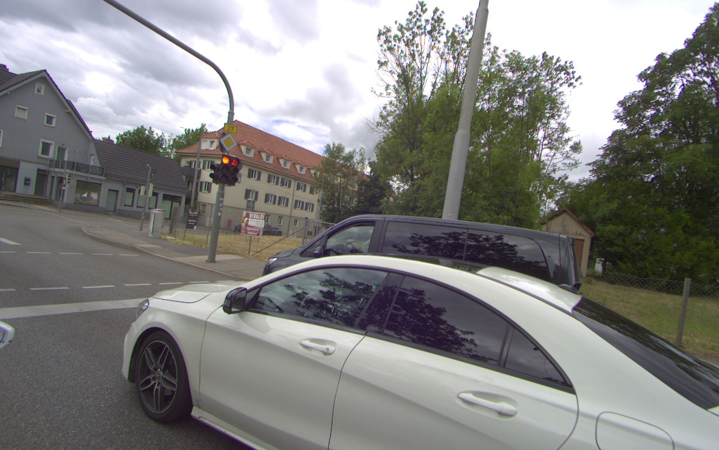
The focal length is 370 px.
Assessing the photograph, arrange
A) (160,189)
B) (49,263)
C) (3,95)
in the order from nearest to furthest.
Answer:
(49,263) → (3,95) → (160,189)

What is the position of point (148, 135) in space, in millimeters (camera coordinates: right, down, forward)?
(-28180, -12746, 49039)

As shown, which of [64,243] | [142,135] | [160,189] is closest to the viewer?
[64,243]

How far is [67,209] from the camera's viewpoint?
34.2 m

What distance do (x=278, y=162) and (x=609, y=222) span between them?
47.2 meters

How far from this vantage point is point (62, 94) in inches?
1404

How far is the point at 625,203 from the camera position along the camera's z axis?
808 inches

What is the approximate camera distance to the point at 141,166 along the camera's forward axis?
135ft

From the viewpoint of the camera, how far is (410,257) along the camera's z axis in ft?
7.41

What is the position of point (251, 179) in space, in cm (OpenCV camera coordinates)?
(-1558, -754, 5225)

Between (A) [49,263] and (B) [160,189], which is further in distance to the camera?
(B) [160,189]

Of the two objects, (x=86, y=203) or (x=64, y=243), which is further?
(x=86, y=203)

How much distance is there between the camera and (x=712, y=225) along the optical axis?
19.9 m

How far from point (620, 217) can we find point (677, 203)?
2.90m

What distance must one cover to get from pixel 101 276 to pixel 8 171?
4109cm

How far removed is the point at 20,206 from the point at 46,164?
29.6 feet

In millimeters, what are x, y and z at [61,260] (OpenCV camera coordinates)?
(-7049, 569, 8699)

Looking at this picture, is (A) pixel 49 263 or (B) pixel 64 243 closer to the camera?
(A) pixel 49 263

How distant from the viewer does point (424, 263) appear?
2.03 meters

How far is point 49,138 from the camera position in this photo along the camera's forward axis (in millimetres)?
35735

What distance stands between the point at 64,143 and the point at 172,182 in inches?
404

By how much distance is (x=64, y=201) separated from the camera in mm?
34260

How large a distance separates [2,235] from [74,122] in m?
33.0
